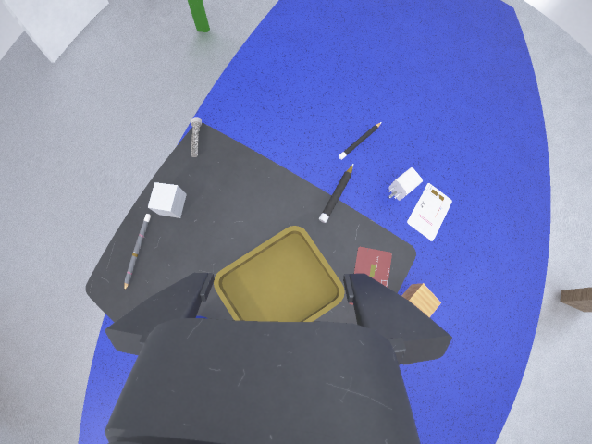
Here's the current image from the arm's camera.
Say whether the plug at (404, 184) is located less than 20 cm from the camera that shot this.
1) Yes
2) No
2) No
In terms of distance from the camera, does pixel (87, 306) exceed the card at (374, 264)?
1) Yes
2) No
1) Yes
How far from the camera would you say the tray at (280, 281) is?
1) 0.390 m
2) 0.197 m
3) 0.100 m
1) 0.390 m
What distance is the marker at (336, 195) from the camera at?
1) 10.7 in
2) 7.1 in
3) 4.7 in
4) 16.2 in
4) 16.2 in
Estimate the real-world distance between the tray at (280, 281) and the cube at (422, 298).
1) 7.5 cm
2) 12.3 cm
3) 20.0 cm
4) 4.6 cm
3) 20.0 cm
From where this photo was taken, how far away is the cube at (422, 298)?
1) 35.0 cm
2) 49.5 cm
1) 35.0 cm
